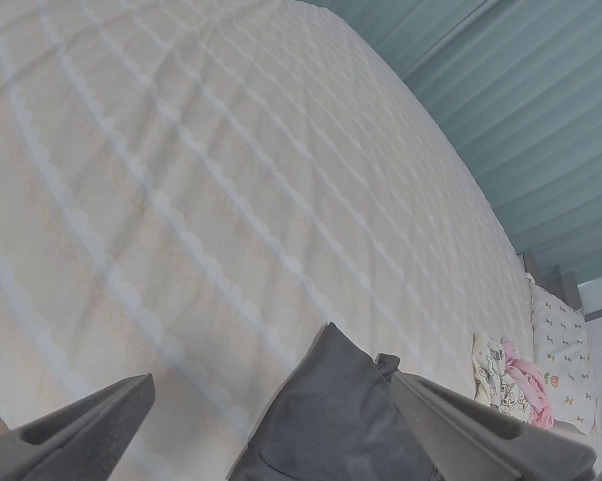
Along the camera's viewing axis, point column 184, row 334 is 20 cm out.
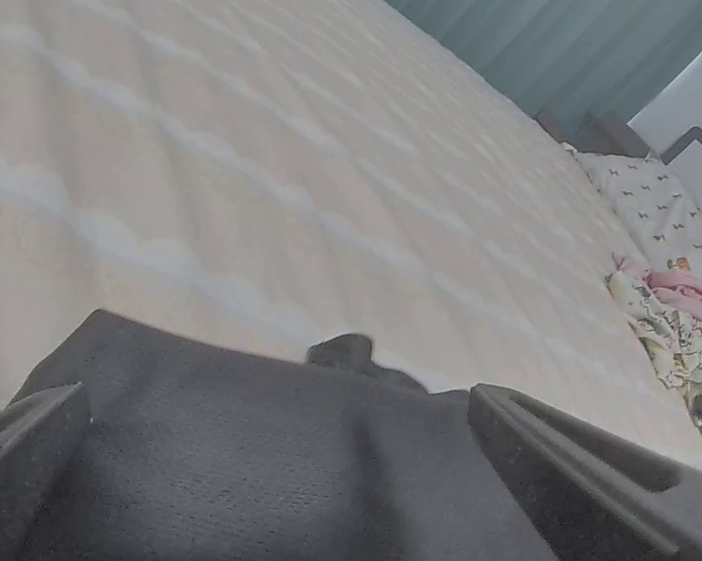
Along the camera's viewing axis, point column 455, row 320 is 26 cm out.
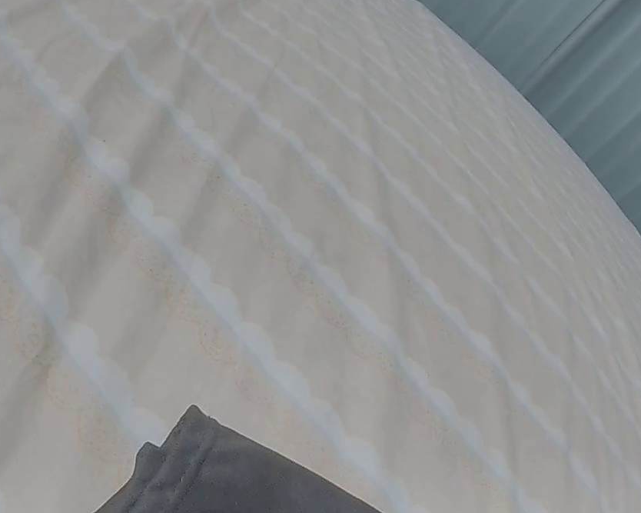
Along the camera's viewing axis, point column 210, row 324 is 21 cm out.
